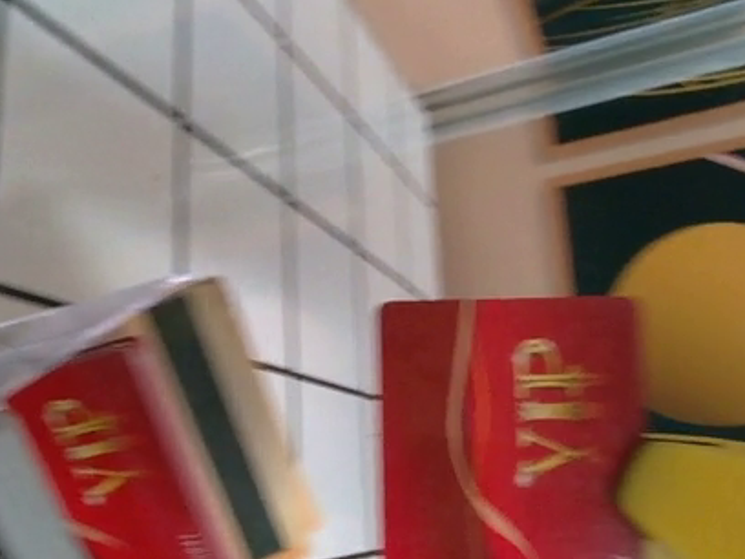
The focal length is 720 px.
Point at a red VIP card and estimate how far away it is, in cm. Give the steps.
Pixel: (512, 417)
Edges: (385, 512), (615, 509)
Apparent span = √((615 − 385)² + (512 − 509)²) = 230 px
True span ≈ 4.6 cm
Distance from the camera = focal length × true span / apparent span = 720 × 4.6 / 230 = 14.4 cm
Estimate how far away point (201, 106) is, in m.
0.338
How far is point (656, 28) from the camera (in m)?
0.651
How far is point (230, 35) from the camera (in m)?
0.370
